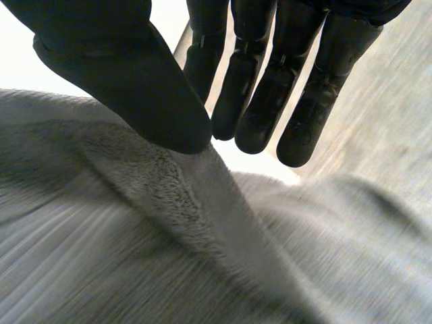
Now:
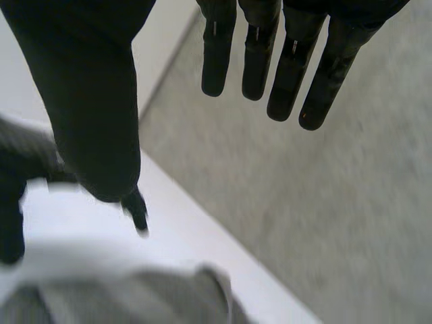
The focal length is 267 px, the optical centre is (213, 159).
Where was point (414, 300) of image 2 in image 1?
out of view
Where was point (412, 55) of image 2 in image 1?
out of view
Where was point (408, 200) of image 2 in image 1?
out of view
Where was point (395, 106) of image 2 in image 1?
out of view
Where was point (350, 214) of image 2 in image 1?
out of view
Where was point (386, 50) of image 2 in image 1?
out of view
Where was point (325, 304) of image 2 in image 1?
out of view
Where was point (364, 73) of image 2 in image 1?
out of view
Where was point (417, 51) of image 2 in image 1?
out of view
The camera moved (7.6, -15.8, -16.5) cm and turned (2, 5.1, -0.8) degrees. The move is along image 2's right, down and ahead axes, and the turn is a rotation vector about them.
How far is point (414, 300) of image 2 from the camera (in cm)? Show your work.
Same point in image 1: out of view, so can't triangulate
Depth by eye ≈ 52.7 cm
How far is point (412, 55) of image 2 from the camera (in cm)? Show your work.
Same point in image 1: out of view, so can't triangulate
Depth by eye ≈ 57.4 cm
